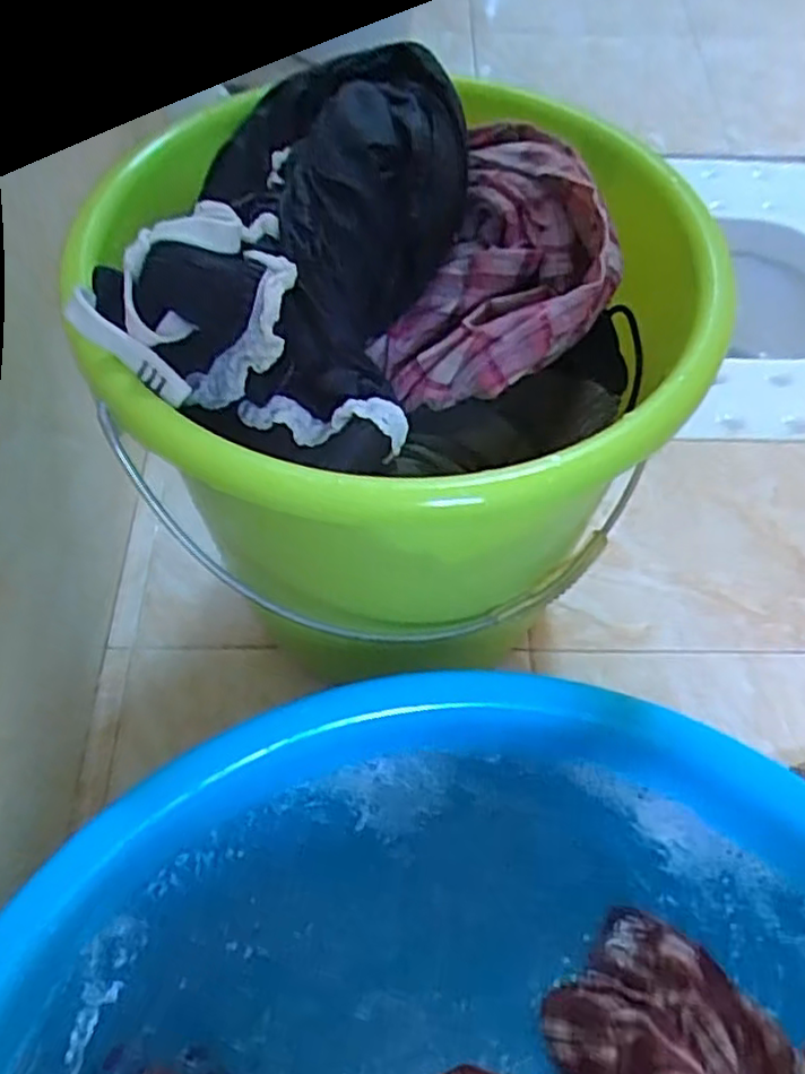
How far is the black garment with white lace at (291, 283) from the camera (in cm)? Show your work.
Edge pixels: (451, 81), (150, 390)
True span ~ 20.6 cm
Span in the image = sqrt((451 - 150)**2 + (390 - 81)**2) = 431 px
Focal length ~ 790 px
Distance from the camera = focal length * true span / span in the image = 790 * 20.6 / 431 = 37.8 cm
